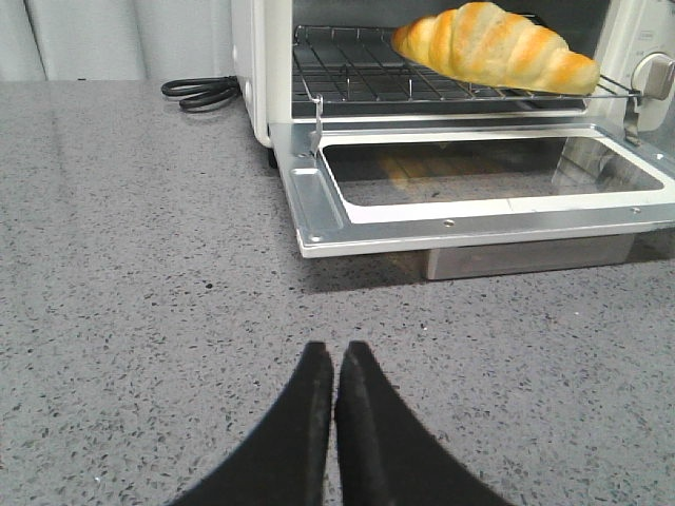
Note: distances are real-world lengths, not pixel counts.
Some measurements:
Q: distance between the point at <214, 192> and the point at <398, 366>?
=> Approximately 20.6 cm.
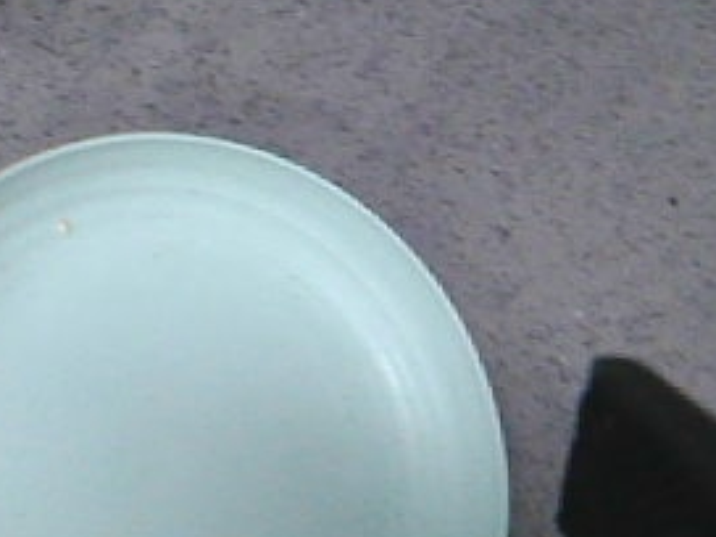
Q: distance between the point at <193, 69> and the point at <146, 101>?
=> Approximately 2.3 cm.
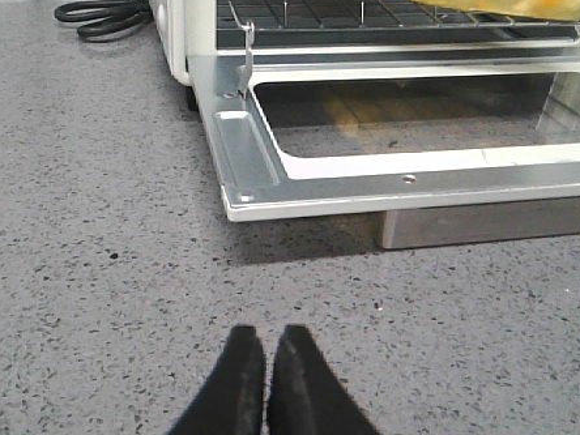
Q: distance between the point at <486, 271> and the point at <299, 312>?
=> Approximately 9.3 cm.
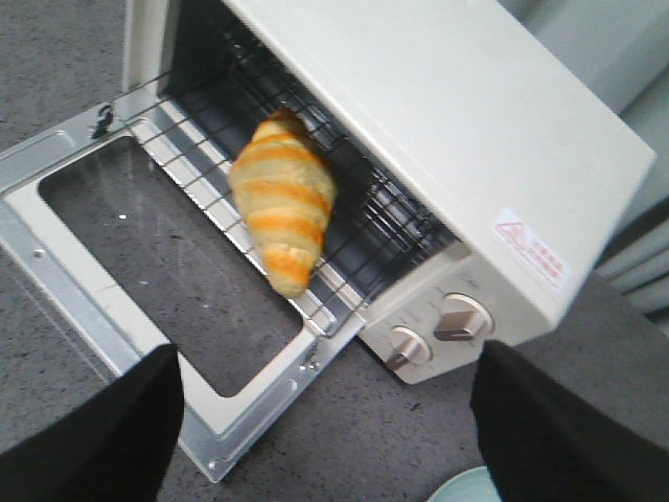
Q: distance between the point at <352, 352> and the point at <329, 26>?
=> Approximately 27.4 cm.
